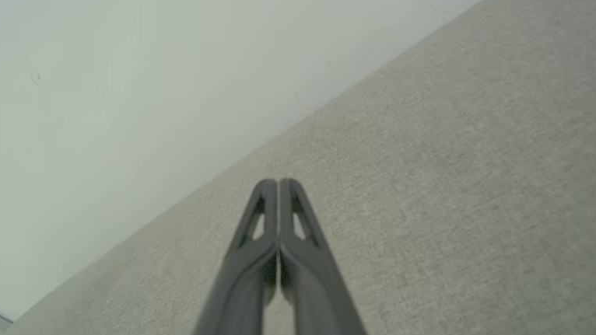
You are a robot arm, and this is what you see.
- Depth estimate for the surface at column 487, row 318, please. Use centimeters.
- 17.4 cm
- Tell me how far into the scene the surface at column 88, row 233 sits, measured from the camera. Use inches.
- 30.3 in
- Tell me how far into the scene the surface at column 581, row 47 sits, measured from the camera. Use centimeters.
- 25.8 cm
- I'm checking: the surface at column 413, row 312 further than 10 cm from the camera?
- yep
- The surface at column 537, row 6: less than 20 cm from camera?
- nope
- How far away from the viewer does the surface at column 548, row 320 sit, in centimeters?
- 16.1 cm
